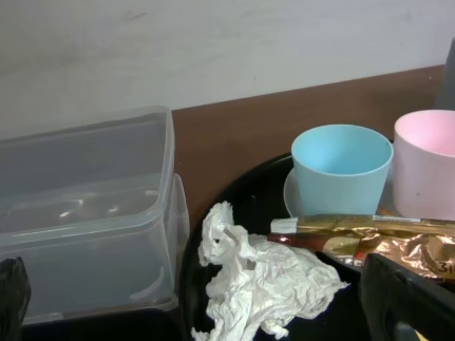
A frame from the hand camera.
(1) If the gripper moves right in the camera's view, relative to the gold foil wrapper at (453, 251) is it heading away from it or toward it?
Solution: Toward it.
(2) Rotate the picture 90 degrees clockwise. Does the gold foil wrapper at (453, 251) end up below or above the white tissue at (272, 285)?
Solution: Below.
